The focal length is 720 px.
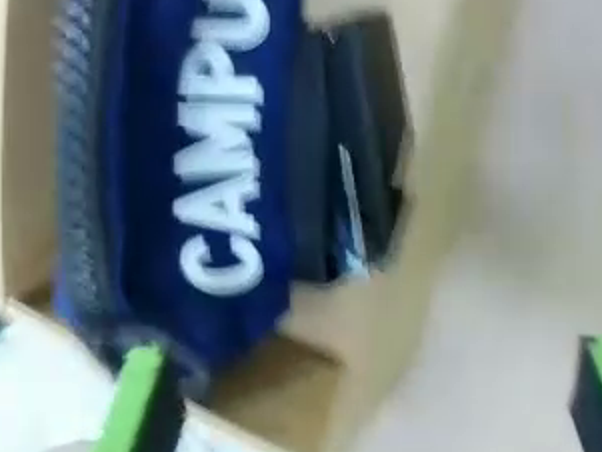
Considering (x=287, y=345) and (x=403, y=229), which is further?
(x=287, y=345)

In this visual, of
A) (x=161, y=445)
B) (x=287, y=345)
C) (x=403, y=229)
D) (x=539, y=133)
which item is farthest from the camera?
(x=287, y=345)

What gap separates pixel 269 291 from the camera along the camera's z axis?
31.3cm

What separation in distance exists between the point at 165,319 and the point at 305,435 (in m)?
0.07

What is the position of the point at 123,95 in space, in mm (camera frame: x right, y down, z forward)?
(-65, -46, 252)

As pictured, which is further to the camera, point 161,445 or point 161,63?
point 161,63

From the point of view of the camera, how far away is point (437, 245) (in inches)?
11.27

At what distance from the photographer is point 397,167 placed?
0.947 ft

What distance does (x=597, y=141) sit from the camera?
26.5 centimetres

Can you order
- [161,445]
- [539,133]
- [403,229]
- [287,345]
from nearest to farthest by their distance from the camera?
[161,445] → [403,229] → [539,133] → [287,345]

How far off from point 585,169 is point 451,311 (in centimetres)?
9.0

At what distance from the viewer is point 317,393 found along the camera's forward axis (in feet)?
1.06

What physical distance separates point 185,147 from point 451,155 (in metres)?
0.11

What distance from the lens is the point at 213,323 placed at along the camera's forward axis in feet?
0.95

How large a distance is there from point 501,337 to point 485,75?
0.392 feet

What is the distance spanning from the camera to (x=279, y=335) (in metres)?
0.36

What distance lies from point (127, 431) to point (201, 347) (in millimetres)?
170

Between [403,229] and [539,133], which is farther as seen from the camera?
[539,133]

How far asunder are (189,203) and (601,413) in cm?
20.7

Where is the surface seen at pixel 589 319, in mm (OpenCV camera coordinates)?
(122, 41, 290)

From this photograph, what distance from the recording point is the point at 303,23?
0.995 feet

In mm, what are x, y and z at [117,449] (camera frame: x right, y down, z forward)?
(-29, 35, 109)

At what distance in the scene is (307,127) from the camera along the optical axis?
0.30m
